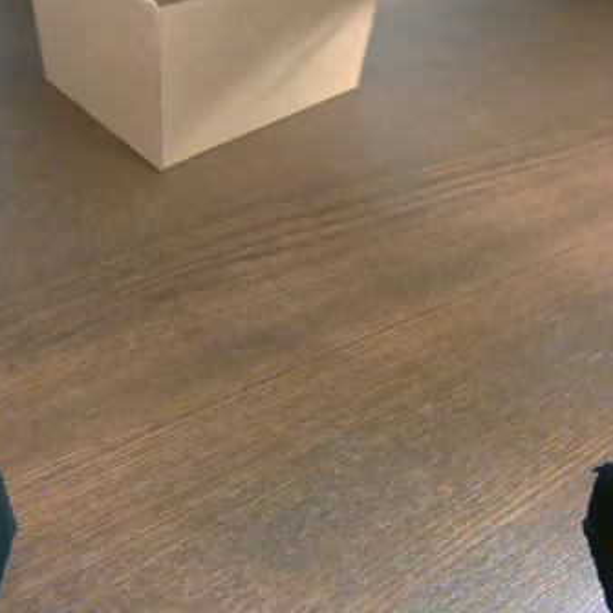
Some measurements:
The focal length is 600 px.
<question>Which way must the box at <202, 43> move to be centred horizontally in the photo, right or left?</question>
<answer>right</answer>
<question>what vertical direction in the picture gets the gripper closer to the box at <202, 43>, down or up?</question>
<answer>up</answer>
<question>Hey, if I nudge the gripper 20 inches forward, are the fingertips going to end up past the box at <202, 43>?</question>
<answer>yes</answer>
